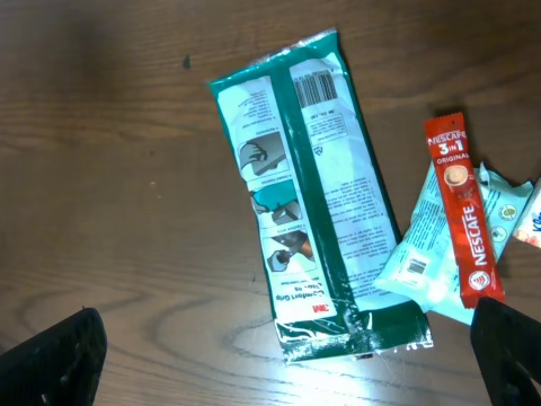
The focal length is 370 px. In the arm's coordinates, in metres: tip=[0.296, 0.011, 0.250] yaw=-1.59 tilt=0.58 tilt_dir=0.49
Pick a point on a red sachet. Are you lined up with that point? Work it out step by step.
Red sachet: at (446, 139)
Going straight down, the gripper lands at: (365, 259)
Error right in the image ≈ 0.069 m
Error up in the image ≈ 0.100 m
Image right, in the arm's axes = (cos(yaw), sin(yaw)) = (cos(-1.59), sin(-1.59)) = (-0.019, -1.000)
Image up, in the arm's axes = (-sin(yaw), cos(yaw)) = (1.000, -0.019)
Move = error right × image right + error up × image up = 0.069 × (-0.019, -1.000) + 0.100 × (1.000, -0.019) = (0.099, -0.071) m
Goal = tip + move = (0.296, 0.011) + (0.099, -0.071) = (0.395, -0.060) m
Length of the move = √(0.099² + (-0.071)²) = 0.122 m
Lined up (within 0.02 m)? 0.122 ≥ 0.02, so no
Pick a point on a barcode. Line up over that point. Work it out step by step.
Barcode: at (313, 85)
Going straight down, the gripper lands at: (365, 259)
Error right in the image ≈ -0.044 m
Error up in the image ≈ 0.163 m
Image right, in the arm's axes = (cos(yaw), sin(yaw)) = (cos(-1.59), sin(-1.59)) = (-0.019, -1.000)
Image up, in the arm's axes = (-sin(yaw), cos(yaw)) = (1.000, -0.019)
Move = error right × image right + error up × image up = -0.044 × (-0.019, -1.000) + 0.163 × (1.000, -0.019) = (0.164, 0.041) m
Goal = tip + move = (0.296, 0.011) + (0.164, 0.041) = (0.460, 0.052) m
Length of the move = √(0.164² + 0.041²) = 0.169 m
Lined up already (within 0.02 m)? 0.169 ≥ 0.02, so no
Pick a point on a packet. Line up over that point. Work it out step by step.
Packet: at (289, 111)
Going straight down, the gripper lands at: (365, 259)
Error right in the image ≈ -0.068 m
Error up in the image ≈ 0.139 m
Image right, in the arm's axes = (cos(yaw), sin(yaw)) = (cos(-1.59), sin(-1.59)) = (-0.019, -1.000)
Image up, in the arm's axes = (-sin(yaw), cos(yaw)) = (1.000, -0.019)
Move = error right × image right + error up × image up = -0.068 × (-0.019, -1.000) + 0.139 × (1.000, -0.019) = (0.140, 0.065) m
Goal = tip + move = (0.296, 0.011) + (0.140, 0.065) = (0.436, 0.076) m
Length of the move = √(0.140² + 0.065²) = 0.154 m
Lined up already (within 0.02 m)? 0.154 ≥ 0.02, so no
